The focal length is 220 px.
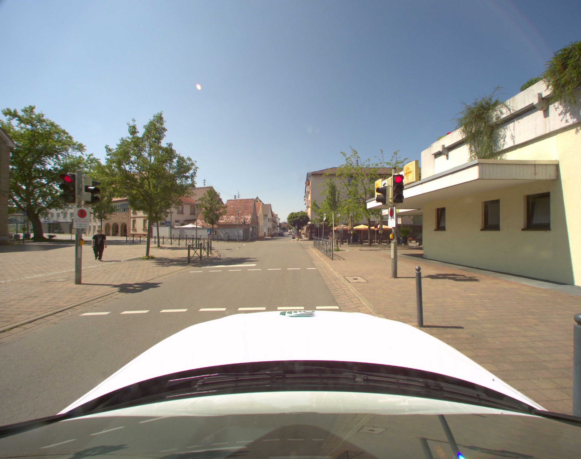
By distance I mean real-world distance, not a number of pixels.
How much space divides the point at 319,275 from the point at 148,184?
12.1m

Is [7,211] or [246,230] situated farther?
[246,230]

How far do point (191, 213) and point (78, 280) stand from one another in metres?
44.5

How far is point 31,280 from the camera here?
6.80 meters

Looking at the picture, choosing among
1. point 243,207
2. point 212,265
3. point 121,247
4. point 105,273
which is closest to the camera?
point 105,273

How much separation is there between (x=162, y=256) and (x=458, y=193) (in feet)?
51.2

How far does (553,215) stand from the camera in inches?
222

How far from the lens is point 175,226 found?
4439 centimetres

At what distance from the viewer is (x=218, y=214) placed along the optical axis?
3506cm

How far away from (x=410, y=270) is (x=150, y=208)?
12904 millimetres

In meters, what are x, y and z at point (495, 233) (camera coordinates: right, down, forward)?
(6.64, 0.17, 7.17)

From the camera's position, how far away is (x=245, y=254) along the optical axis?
583 inches

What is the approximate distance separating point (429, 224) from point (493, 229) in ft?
10.6

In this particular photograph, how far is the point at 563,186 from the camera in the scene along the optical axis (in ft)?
17.9

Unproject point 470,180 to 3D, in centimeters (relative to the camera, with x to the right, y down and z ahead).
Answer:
(463, -125, 573)

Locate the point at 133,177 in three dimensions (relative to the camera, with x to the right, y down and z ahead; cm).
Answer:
(-818, -255, 1101)

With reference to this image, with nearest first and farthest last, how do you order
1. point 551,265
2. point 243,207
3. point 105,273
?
1. point 551,265
2. point 105,273
3. point 243,207

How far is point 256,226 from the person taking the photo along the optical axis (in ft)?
142

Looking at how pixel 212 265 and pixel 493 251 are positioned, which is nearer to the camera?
pixel 493 251

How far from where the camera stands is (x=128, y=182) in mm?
10505

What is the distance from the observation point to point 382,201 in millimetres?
6445

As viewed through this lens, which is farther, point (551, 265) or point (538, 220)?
point (538, 220)

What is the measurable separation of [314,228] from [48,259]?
33475 millimetres
